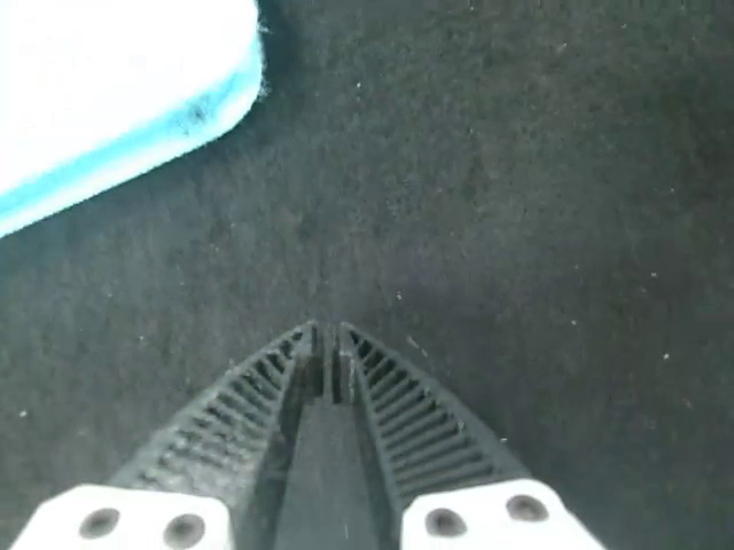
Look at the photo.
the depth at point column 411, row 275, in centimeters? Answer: 16.2 cm
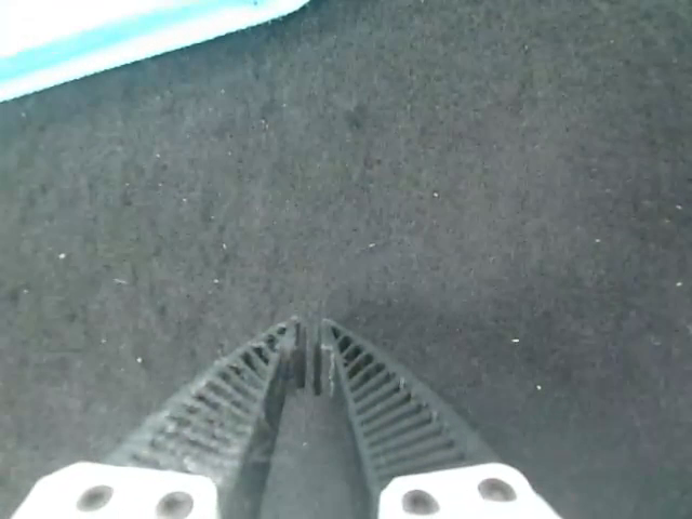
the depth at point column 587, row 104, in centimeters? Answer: 14.7 cm
